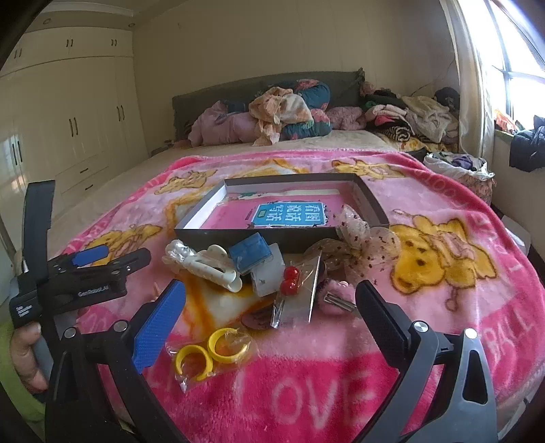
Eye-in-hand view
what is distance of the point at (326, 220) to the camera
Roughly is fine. 33 centimetres
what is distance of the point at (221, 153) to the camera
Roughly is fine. 113 centimetres
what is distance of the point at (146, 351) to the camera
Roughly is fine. 6 centimetres
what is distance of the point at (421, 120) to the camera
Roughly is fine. 119 centimetres
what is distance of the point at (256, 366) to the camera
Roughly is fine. 15 centimetres
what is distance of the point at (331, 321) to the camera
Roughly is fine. 19 centimetres
